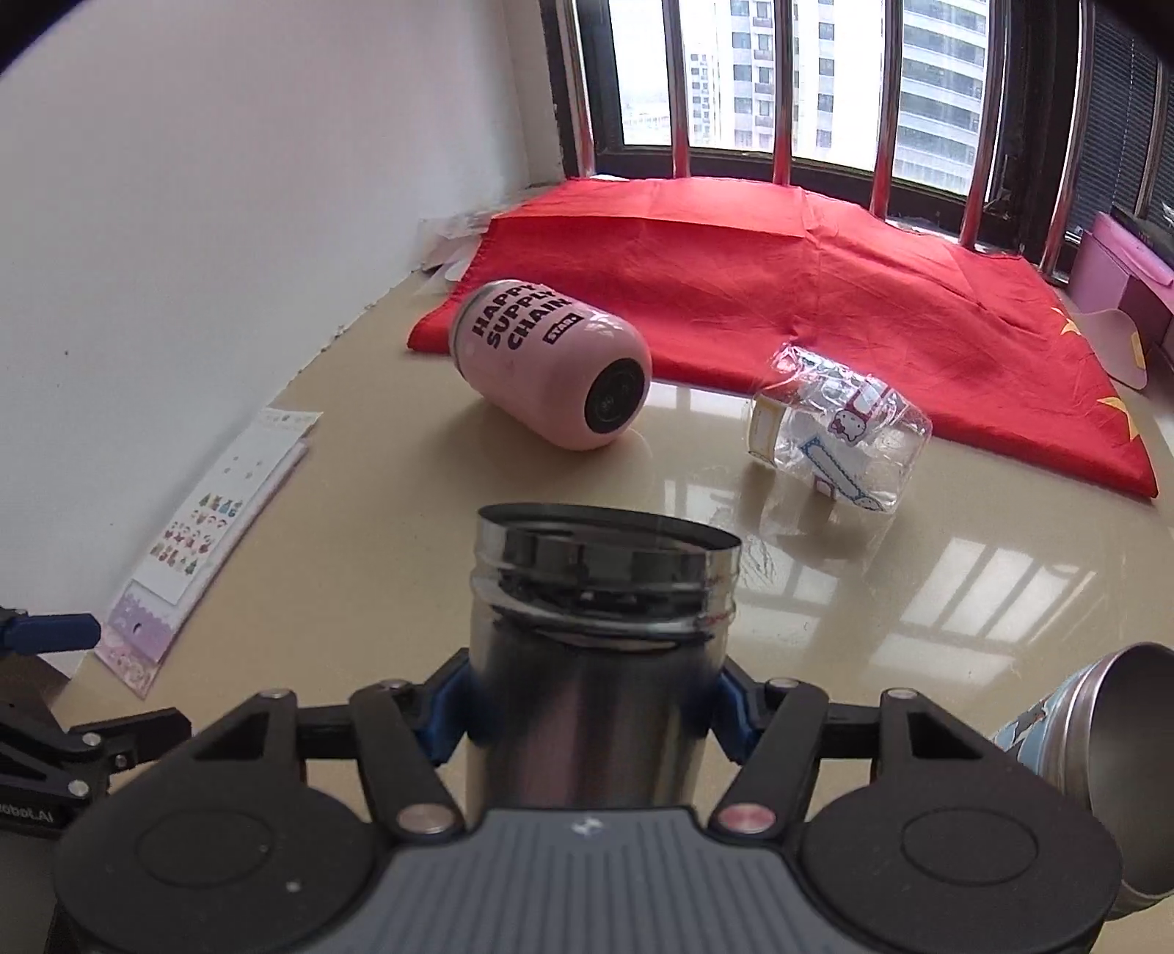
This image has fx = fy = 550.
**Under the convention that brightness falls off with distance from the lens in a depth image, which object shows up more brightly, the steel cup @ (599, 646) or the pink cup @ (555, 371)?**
The steel cup

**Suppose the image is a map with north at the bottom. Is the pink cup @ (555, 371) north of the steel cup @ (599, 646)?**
No

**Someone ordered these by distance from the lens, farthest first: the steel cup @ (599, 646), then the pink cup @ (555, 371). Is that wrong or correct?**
Wrong

